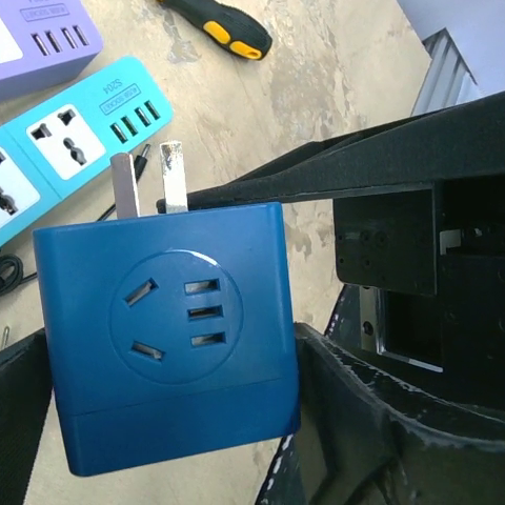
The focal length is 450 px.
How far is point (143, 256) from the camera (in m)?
0.106
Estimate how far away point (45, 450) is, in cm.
11.3
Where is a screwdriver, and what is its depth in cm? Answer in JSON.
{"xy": [237, 32], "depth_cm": 35.5}
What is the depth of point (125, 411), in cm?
10.5
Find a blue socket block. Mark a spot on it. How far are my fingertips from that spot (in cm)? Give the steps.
Where the fingertips would meet: at (175, 330), depth ≈ 14.8 cm
Blue socket block: at (165, 299), depth ≈ 10.5 cm
Forward = object depth − fingertip depth = 10.5 − 14.8 = -4.3 cm
Right of the fingertips ≈ 0.0 cm
Down from the fingertips ≈ -1.4 cm
Distance = √(forward² + right² + down²) = √((-4.3)² + 0.0² + (-1.4)²) = 4.5 cm
